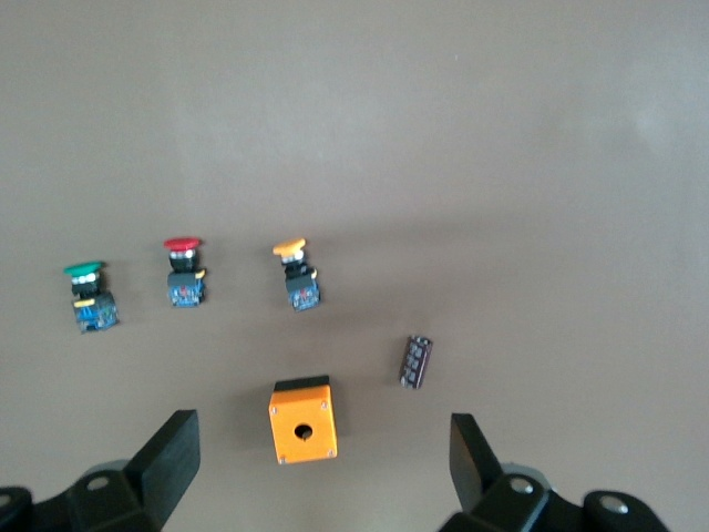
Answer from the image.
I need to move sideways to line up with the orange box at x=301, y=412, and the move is 5.1 cm to the left.
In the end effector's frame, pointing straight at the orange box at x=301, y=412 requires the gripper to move down.
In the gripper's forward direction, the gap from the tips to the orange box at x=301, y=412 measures 32.0 cm.
